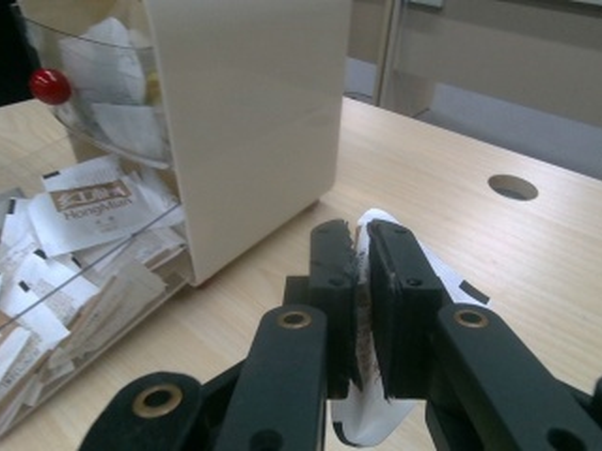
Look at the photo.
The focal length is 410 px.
In this picture, how far from the camera is the spot at 499,186, in millimeters? Just the number. 404
What is the distance between the camera and the box at 241,121, in millimeters? Just the number. 232
Does the spot at 102,239 or the spot at 563,297 sit farther from the camera? spot at 563,297
Which would the camera see as farther away: the spot at 574,288 or the packet at 373,414? spot at 574,288
